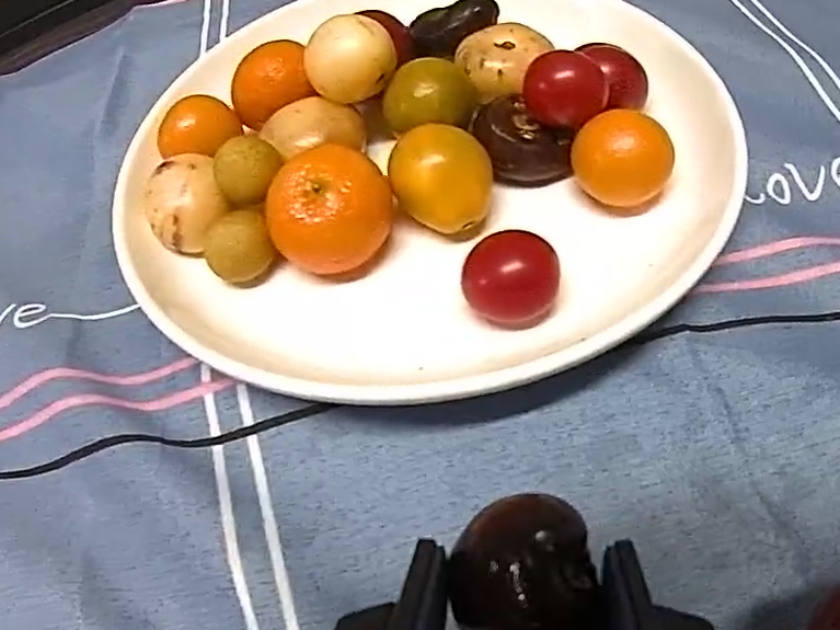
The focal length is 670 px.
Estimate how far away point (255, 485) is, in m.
0.206
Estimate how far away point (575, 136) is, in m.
0.250
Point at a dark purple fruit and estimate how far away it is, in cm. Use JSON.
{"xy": [524, 588], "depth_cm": 11.0}
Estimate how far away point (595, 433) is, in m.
0.218
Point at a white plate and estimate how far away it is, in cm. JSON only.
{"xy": [397, 331], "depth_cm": 22.9}
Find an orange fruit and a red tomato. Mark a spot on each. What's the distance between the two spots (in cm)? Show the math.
Orange fruit: pixel (330, 203), depth ≈ 21.2 cm
Red tomato: pixel (506, 276), depth ≈ 21.0 cm
Offset across the image ≈ 6.5 cm
Depth offset = 21.2 - 21.0 = 0.2 cm
Distance = √(offset across the image² + depth offset²) = √(6.5² + 0.2²) = 6.5 cm
